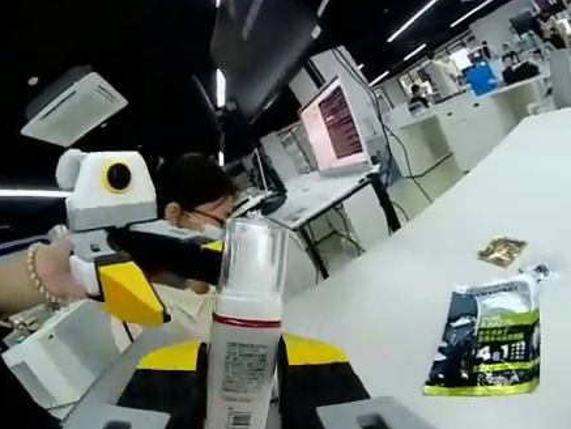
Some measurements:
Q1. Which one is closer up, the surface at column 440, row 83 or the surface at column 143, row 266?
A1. surface at column 143, row 266

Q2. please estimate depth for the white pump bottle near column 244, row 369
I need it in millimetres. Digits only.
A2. 97

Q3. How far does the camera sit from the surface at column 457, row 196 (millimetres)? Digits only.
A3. 559

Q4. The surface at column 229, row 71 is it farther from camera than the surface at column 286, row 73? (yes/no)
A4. yes

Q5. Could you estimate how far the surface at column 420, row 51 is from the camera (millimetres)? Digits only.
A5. 4556

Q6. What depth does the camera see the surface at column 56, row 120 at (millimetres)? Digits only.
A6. 1881

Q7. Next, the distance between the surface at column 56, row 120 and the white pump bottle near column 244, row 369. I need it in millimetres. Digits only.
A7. 2970

